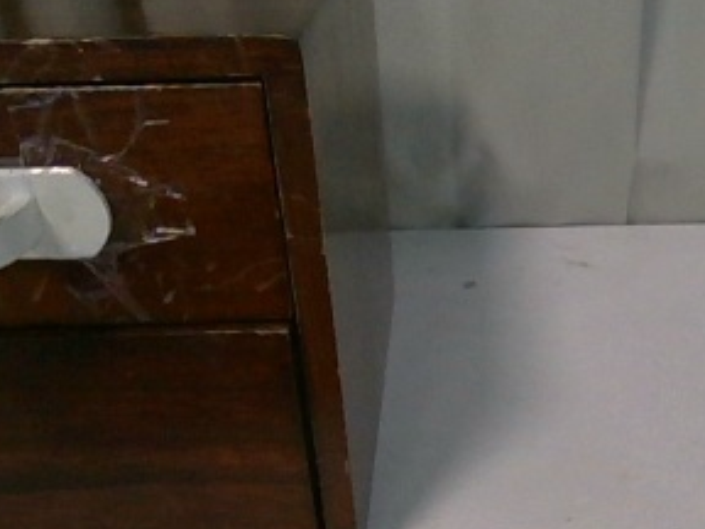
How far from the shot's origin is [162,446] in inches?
14.30

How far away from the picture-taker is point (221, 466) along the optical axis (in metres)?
0.36

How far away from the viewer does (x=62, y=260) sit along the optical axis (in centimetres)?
33.6

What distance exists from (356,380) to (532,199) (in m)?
0.33

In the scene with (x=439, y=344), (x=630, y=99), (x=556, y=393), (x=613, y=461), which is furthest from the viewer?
(x=630, y=99)

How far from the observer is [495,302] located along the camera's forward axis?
1.960 ft

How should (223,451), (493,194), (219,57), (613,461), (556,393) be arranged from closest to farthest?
(219,57)
(223,451)
(613,461)
(556,393)
(493,194)

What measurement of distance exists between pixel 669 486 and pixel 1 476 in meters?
0.28

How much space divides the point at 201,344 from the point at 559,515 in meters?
0.18

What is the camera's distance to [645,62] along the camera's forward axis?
0.61 metres

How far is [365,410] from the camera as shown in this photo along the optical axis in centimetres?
42.7

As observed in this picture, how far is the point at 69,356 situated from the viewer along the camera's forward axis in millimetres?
349

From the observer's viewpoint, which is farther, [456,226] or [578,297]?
[456,226]

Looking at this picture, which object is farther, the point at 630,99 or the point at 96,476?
the point at 630,99

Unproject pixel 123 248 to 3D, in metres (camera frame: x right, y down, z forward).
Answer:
(-0.072, -0.004, 0.332)

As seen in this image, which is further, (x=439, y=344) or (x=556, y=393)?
(x=439, y=344)

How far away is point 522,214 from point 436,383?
0.679 ft

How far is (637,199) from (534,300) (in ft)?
0.43

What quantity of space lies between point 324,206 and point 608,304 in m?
0.31

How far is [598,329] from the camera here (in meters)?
0.56

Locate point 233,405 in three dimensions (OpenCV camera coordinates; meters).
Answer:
(-0.041, 0.050, 0.352)

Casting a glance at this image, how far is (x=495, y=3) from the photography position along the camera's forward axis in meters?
0.61

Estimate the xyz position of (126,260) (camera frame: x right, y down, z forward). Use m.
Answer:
(-0.072, 0.000, 0.334)
